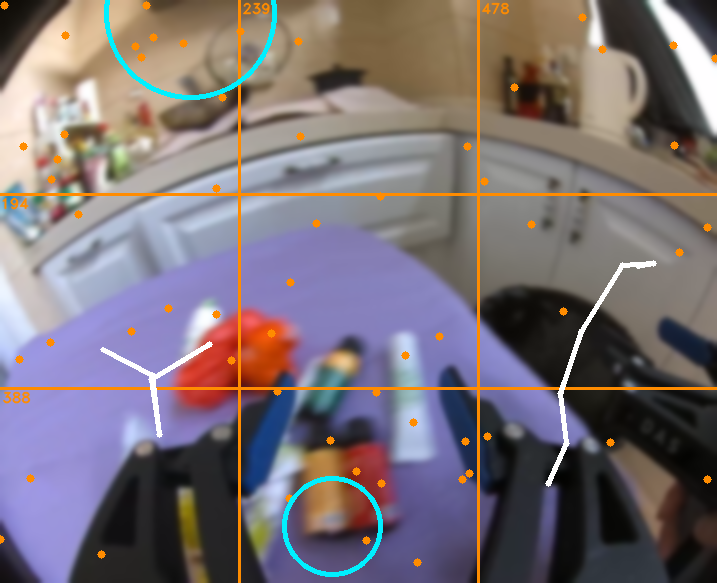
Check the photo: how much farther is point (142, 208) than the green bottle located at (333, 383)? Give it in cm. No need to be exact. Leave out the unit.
26

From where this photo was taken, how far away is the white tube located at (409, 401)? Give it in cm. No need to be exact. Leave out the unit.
17

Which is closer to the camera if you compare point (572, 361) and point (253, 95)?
point (572, 361)

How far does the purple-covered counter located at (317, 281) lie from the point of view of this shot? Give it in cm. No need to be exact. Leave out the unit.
31

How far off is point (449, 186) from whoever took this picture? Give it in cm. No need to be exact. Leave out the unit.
72

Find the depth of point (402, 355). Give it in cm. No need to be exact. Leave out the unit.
20

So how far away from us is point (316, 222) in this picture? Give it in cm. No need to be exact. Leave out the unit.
63

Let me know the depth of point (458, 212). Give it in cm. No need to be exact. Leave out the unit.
79

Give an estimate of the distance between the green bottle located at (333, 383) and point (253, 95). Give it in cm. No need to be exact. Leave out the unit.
114

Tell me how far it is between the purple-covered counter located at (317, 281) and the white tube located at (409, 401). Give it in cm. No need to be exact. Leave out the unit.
18

